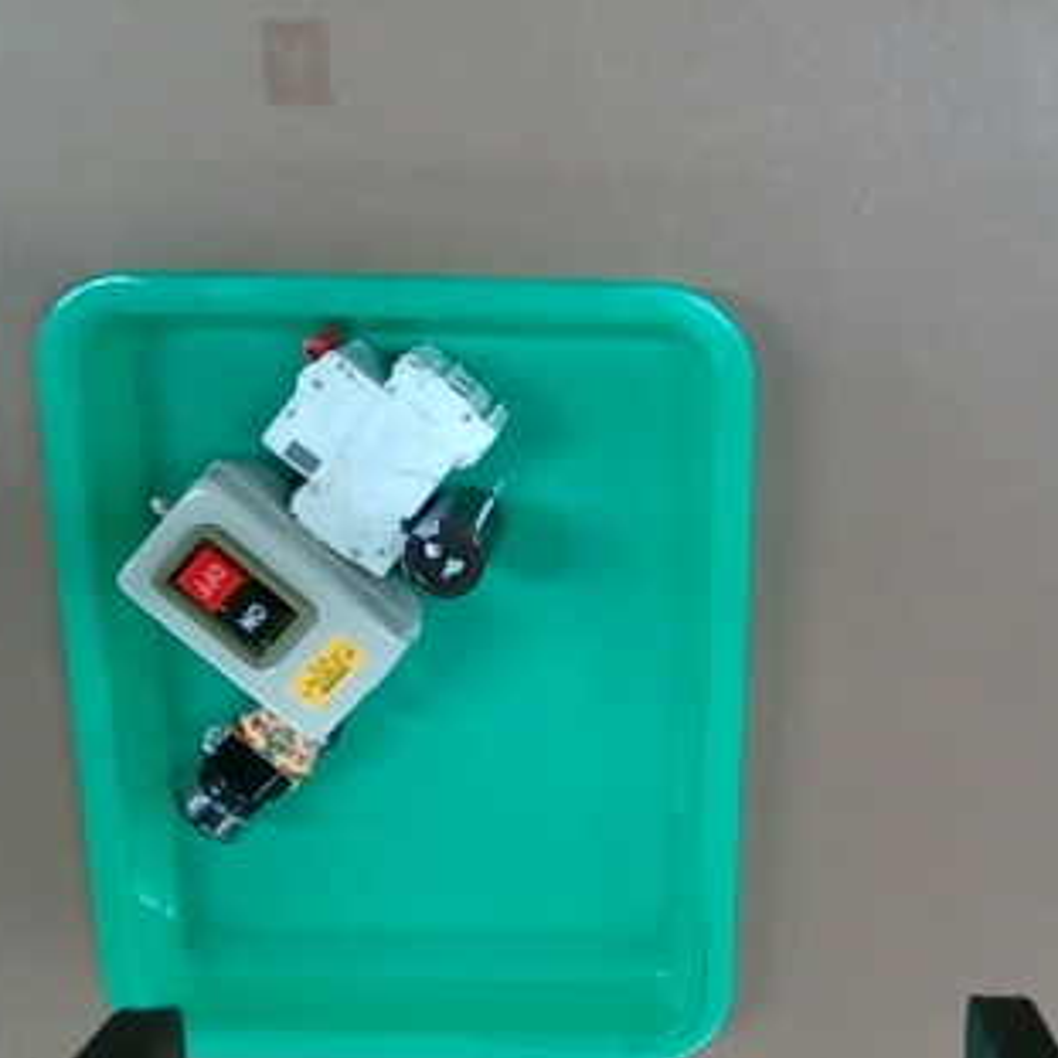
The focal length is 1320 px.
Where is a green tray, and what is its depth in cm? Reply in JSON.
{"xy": [501, 872], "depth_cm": 56.9}
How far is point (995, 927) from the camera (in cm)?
58.2
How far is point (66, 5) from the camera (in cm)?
47.0
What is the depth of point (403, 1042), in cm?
56.3
